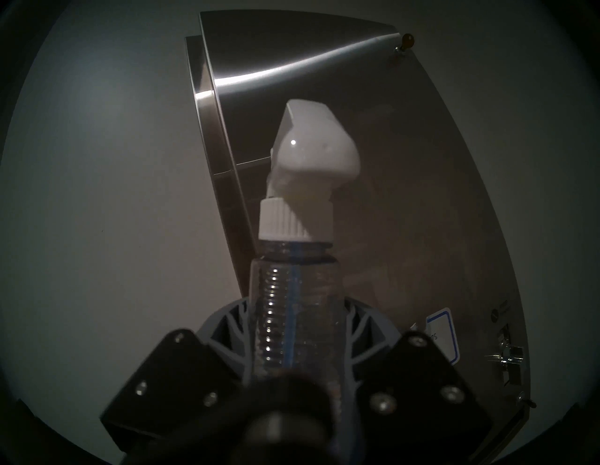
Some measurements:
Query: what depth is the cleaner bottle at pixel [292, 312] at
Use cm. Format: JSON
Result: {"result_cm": 9.1}
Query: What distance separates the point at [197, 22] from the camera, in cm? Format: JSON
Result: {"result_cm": 27.2}
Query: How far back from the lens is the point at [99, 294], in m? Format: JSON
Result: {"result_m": 0.181}
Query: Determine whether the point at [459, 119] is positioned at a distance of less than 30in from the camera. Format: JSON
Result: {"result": true}
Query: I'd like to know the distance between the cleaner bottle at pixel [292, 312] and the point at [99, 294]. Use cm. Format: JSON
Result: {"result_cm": 20.5}
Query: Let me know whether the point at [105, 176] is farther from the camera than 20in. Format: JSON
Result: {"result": false}
